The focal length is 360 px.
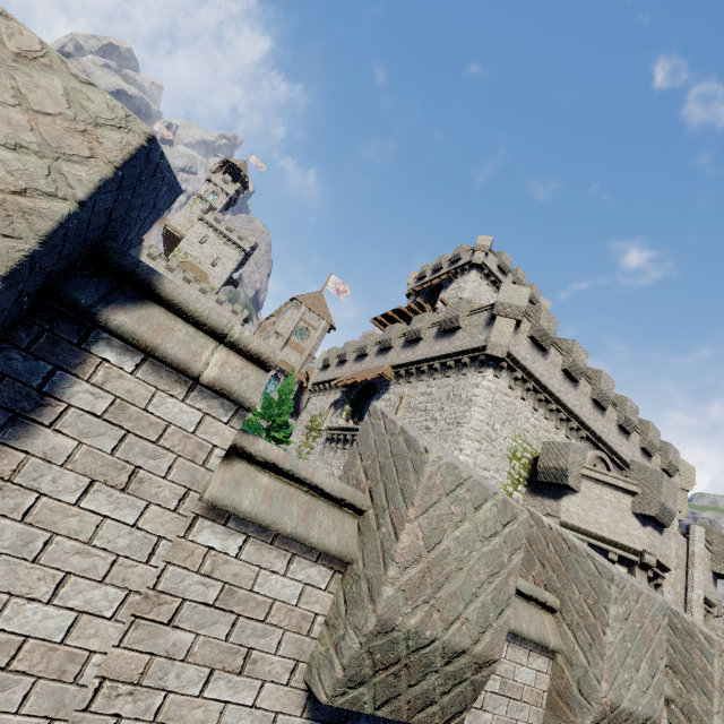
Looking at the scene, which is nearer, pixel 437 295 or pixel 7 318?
pixel 7 318

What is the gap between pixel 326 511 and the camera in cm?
286

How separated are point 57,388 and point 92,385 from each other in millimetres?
159

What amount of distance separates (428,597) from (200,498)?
1728 mm

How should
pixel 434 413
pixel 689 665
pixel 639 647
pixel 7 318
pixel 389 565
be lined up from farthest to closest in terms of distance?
1. pixel 434 413
2. pixel 689 665
3. pixel 639 647
4. pixel 389 565
5. pixel 7 318

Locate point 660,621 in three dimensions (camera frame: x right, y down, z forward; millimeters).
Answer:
(3554, 3096, 4316)

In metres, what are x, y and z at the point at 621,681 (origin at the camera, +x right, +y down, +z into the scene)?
(2.66, 3.28, 3.71)

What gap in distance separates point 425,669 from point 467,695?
56cm

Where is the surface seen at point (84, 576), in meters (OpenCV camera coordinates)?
(-1.52, 1.17, 1.98)

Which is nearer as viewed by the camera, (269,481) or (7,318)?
(7,318)

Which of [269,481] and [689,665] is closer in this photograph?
[269,481]

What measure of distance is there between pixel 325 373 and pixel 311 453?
26.4 ft

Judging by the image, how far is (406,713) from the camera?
261cm

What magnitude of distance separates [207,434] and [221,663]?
56.6 inches

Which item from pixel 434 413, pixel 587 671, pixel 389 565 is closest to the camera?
pixel 389 565

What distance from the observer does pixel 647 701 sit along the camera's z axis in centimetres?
392

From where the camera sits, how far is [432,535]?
2684mm

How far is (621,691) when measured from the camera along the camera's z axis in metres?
3.69

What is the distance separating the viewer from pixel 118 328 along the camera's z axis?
2.15 meters

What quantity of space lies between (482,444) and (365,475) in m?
13.3

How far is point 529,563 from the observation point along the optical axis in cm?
471

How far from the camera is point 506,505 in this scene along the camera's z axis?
10.4 ft

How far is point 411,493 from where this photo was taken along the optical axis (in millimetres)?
2730
